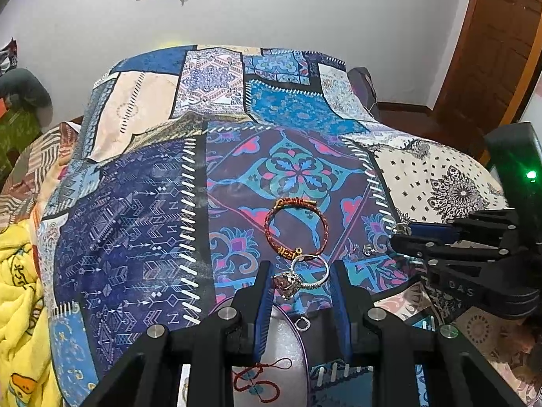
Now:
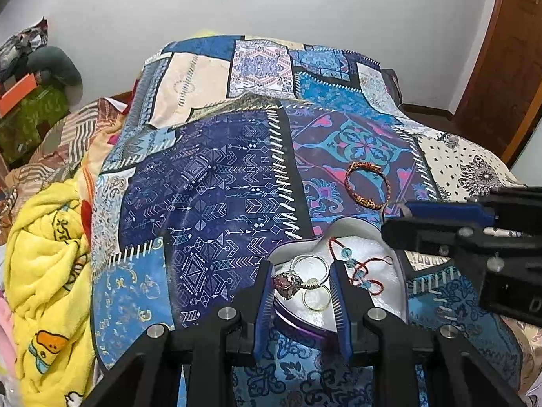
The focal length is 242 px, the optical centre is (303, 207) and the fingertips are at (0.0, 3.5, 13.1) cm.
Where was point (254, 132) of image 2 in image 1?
[165, 171]
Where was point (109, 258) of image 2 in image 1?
[52, 311]
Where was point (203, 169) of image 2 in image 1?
[107, 225]
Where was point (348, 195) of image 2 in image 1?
[269, 245]
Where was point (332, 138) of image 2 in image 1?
[256, 168]
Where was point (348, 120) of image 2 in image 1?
[282, 139]
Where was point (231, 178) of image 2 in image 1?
[136, 233]
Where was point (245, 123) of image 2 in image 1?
[156, 161]
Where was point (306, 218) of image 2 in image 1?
[209, 284]
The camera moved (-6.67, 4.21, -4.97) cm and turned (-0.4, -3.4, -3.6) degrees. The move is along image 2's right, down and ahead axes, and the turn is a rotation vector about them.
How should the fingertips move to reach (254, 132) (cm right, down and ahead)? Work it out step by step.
Match in image 1: (165, 171)
Lens distortion: too large to triangulate
Depth by eye ≈ 27.0 cm
Right of the camera ≈ -5.7 cm
Down from the camera ≈ -8.8 cm
Offset = (right, down, depth) - fingertips = (-5.7, -8.8, 27.0) - (0.0, 3.5, 13.1) = (-5.7, -12.3, 13.9) cm
Between the fingers? no
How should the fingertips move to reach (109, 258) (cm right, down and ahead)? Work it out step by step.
Match in image 1: (52, 311)
Lens distortion: too large to triangulate
Depth by eye ≈ 20.5 cm
Right of the camera ≈ -22.2 cm
Down from the camera ≈ 5.8 cm
Offset = (right, down, depth) - fingertips = (-22.2, 5.8, 20.5) - (0.0, 3.5, 13.1) = (-22.2, 2.3, 7.4) cm
Between the fingers? no
